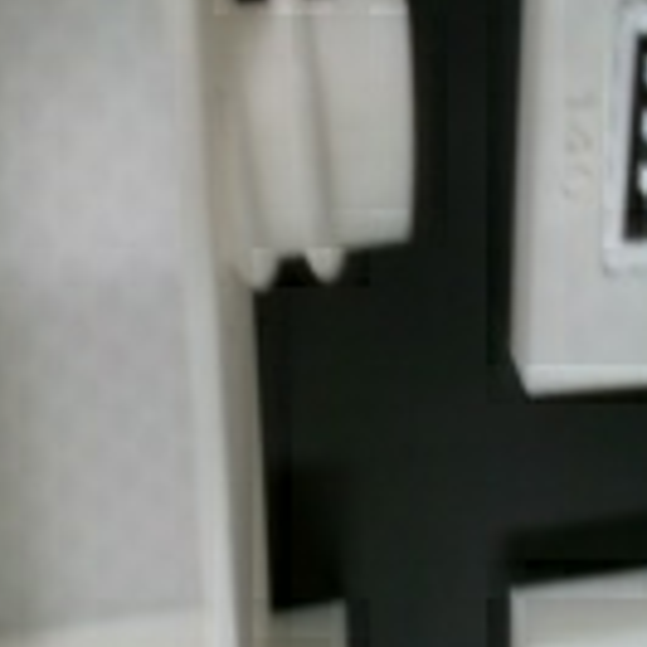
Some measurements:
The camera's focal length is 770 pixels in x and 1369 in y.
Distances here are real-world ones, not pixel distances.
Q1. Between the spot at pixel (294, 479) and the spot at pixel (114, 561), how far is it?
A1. About 36 mm.

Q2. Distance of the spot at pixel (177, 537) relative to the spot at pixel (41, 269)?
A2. About 38 mm.

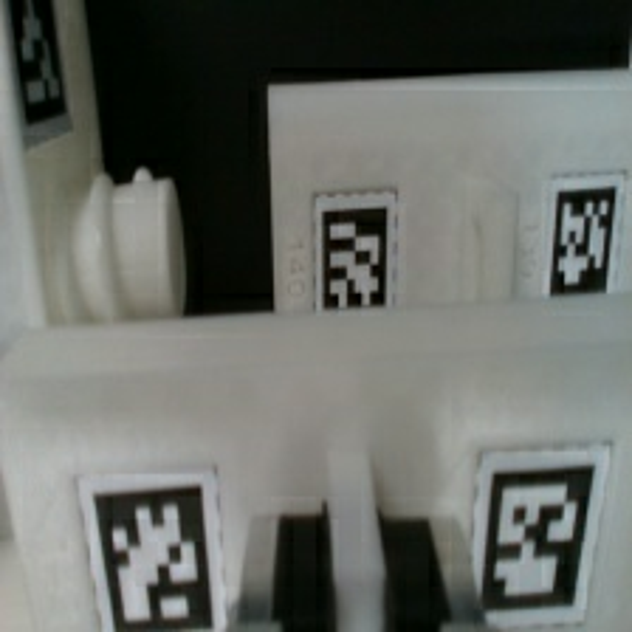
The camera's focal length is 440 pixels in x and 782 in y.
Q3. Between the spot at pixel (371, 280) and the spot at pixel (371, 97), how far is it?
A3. About 31 mm.

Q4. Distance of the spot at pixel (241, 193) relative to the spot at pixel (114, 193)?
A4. About 42 mm.

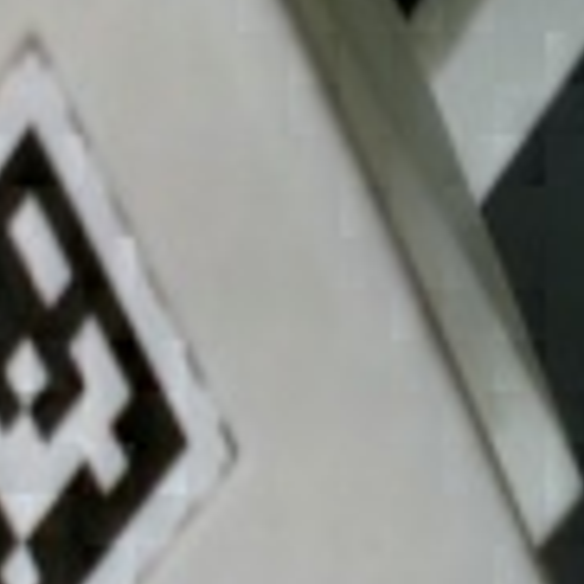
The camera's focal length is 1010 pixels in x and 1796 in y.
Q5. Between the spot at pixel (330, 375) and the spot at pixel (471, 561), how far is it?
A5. About 14 mm.

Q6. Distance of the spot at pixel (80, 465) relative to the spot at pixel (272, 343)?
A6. About 17 mm.

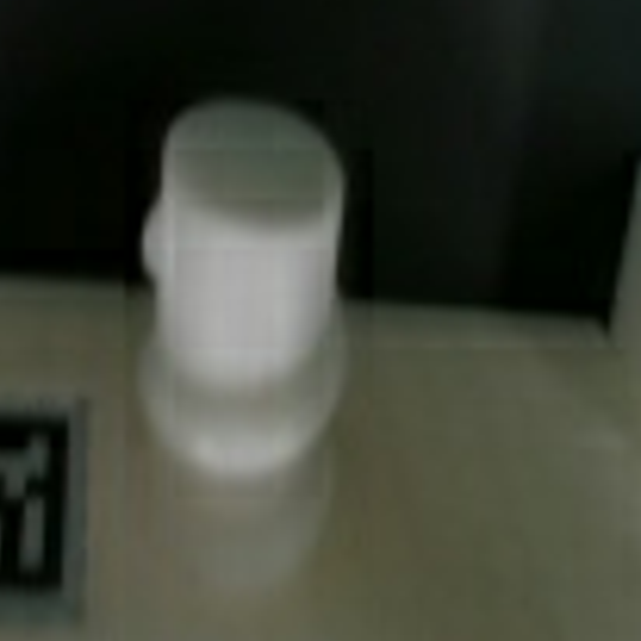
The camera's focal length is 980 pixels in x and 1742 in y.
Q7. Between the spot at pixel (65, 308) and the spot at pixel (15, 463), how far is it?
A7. About 22 mm.

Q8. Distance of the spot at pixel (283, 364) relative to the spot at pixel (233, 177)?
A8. About 12 mm.

